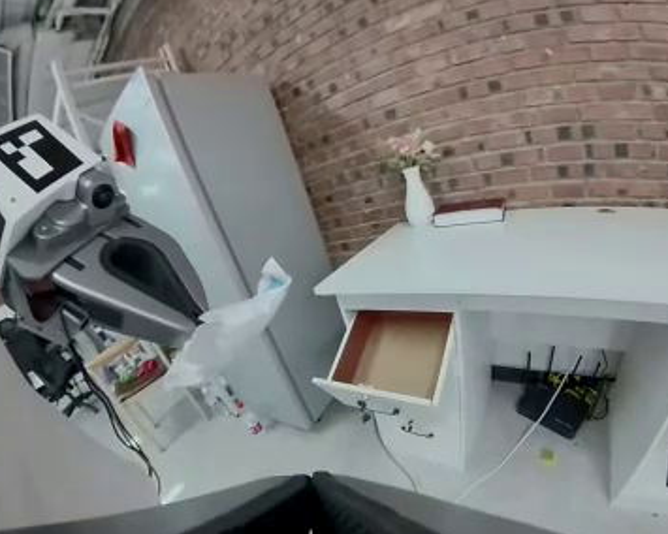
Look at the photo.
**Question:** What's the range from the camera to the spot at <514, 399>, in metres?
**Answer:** 1.19 metres

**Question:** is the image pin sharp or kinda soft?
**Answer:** a bit soft

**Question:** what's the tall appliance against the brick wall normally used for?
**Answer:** It's a fridge, used to keep food and drinks cold.

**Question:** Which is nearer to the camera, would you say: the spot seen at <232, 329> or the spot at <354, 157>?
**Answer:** the spot seen at <232, 329>

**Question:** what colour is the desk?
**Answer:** white

